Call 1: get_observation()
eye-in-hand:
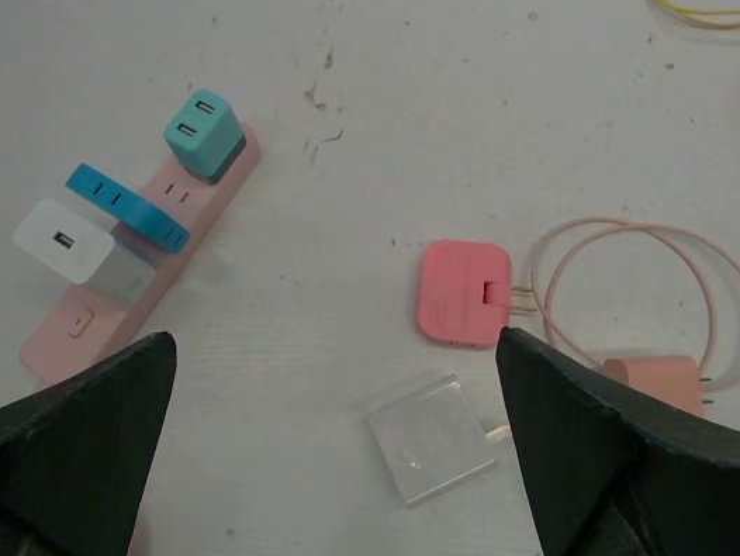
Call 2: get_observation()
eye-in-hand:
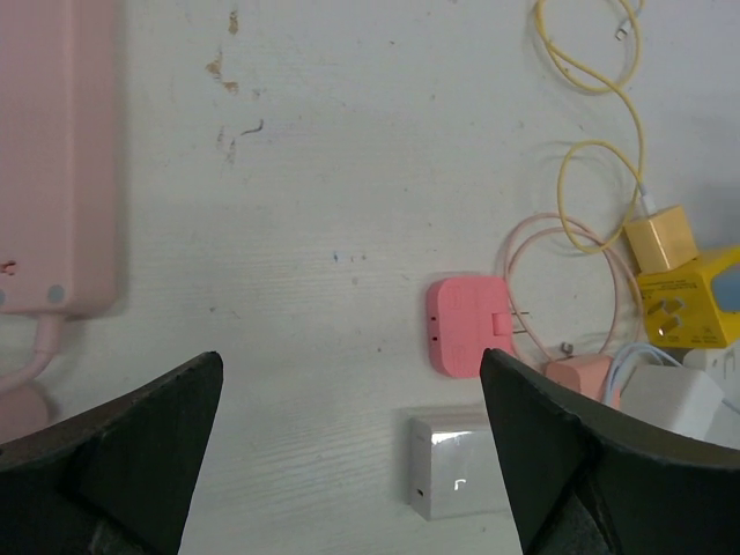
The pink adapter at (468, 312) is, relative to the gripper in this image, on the right.
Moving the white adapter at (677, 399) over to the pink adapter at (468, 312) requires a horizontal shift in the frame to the left.
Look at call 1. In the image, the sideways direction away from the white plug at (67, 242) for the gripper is right.
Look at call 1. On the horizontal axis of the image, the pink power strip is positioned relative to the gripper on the left.
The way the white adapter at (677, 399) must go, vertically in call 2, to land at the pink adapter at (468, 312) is up.
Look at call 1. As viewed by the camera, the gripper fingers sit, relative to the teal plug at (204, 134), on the right.
